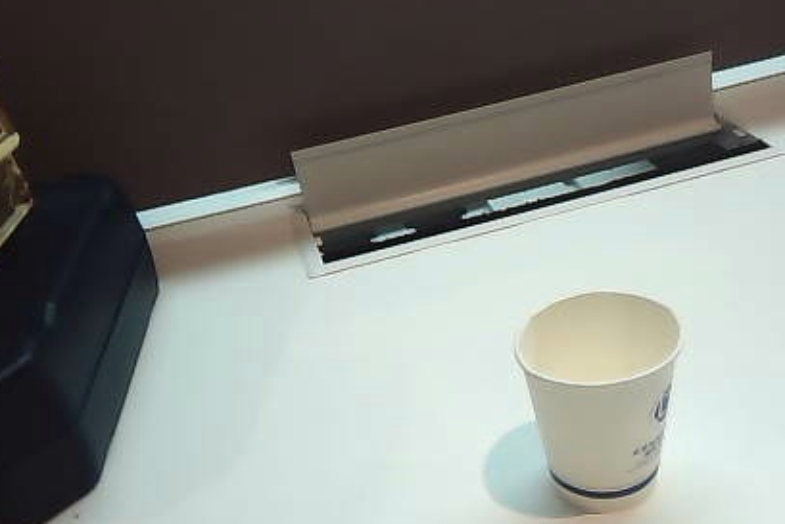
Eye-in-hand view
Prompt: The cup @ (597, 350), length end to end? No need to be exact.
Response: 101 mm

Prompt: I'm curious how wide the cup @ (597, 350) is. No need to be exact.
Response: 61 mm

